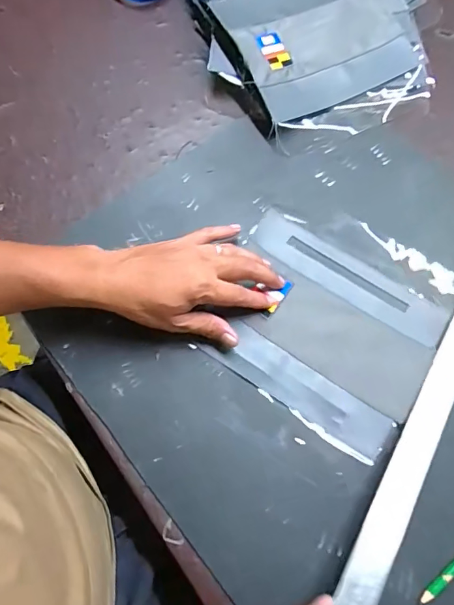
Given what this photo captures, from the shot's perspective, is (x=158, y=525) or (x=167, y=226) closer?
(x=158, y=525)

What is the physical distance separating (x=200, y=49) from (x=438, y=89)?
0.311 metres

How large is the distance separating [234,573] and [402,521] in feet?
0.474

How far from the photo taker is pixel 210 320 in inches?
15.91

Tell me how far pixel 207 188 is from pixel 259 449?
0.289m

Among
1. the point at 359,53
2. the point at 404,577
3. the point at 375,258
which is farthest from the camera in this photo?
the point at 359,53

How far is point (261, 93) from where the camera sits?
509 millimetres

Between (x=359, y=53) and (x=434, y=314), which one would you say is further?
(x=359, y=53)

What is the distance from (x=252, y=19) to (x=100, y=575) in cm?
61.9

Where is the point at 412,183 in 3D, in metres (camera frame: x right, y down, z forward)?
(0.219, -0.141, 0.519)

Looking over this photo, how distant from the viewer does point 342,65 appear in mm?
543

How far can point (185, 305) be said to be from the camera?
1.251ft

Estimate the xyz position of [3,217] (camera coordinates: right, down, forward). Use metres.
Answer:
(-0.251, -0.095, 0.474)

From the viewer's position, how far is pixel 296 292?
0.450m

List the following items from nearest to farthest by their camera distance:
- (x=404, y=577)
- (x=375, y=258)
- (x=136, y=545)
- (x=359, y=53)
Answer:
(x=404, y=577)
(x=136, y=545)
(x=375, y=258)
(x=359, y=53)

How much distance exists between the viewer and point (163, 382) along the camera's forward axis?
0.410 m

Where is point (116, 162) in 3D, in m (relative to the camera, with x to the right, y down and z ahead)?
(-0.131, -0.164, 0.503)

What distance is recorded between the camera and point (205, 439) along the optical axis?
0.391 metres

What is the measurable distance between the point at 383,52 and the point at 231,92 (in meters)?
0.201

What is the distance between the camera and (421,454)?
1.239 feet

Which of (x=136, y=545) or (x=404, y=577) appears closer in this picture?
(x=404, y=577)

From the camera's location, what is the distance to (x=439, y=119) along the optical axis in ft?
1.795

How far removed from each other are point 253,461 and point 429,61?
54.6 centimetres
